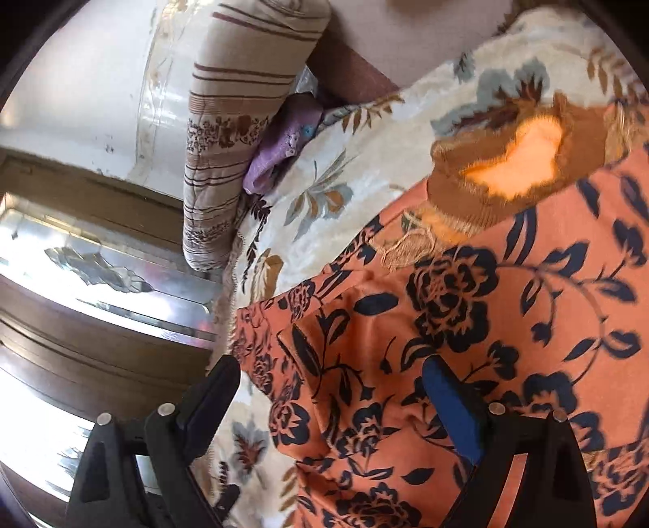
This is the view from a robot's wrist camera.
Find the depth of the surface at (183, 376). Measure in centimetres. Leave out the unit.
80.3
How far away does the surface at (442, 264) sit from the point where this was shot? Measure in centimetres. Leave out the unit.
13.5
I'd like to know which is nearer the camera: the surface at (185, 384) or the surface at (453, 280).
surface at (453, 280)
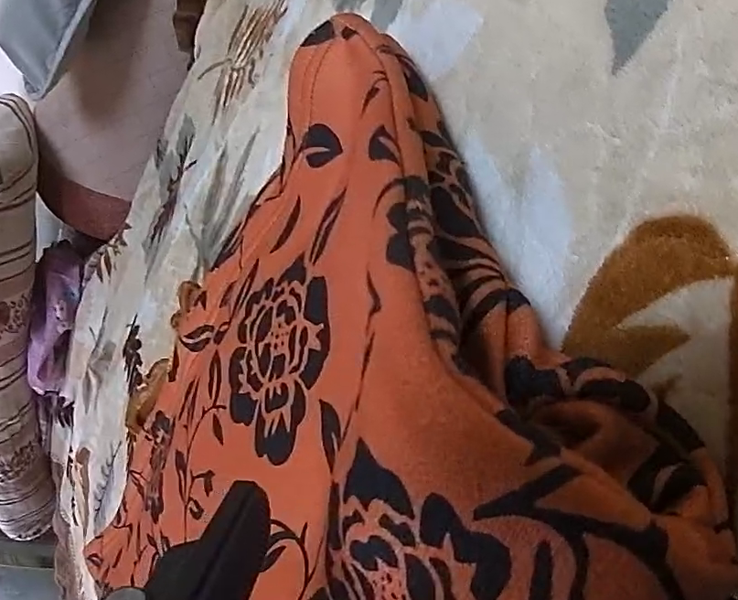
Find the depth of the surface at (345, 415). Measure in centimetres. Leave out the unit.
15.4
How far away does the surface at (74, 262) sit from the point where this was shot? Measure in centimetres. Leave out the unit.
73.1
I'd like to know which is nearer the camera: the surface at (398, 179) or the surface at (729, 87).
surface at (729, 87)
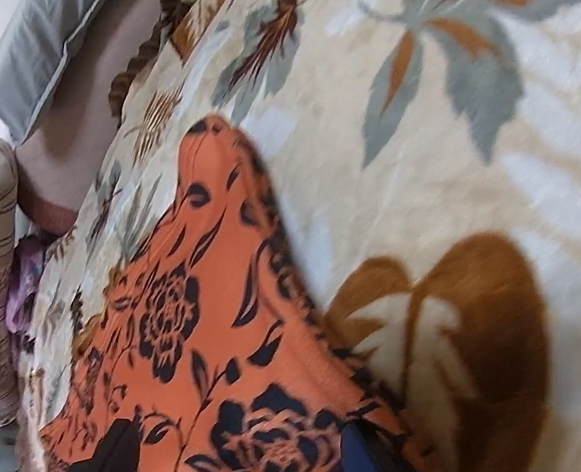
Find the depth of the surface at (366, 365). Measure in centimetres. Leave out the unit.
13.5
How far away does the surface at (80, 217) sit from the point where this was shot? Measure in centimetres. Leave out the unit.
62.8
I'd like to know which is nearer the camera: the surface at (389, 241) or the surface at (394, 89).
surface at (389, 241)
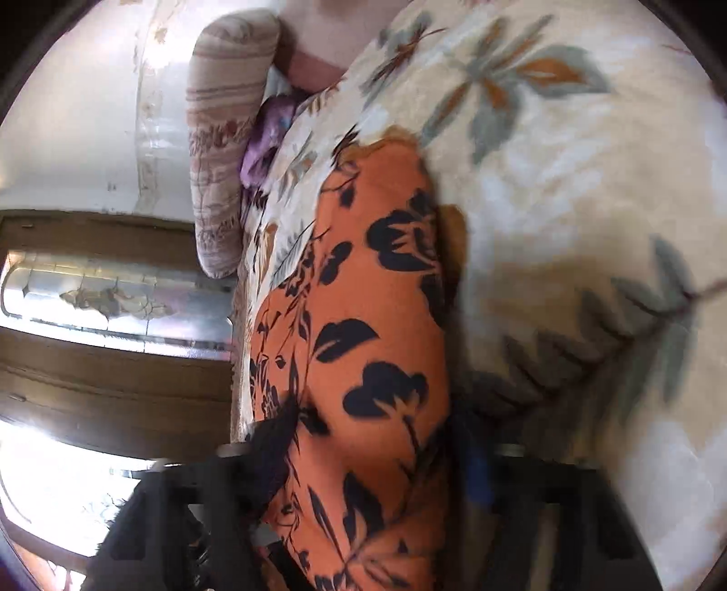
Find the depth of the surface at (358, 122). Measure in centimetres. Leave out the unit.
26.8
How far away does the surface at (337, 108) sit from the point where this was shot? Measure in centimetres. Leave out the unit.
33.3
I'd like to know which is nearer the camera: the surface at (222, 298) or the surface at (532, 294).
surface at (532, 294)
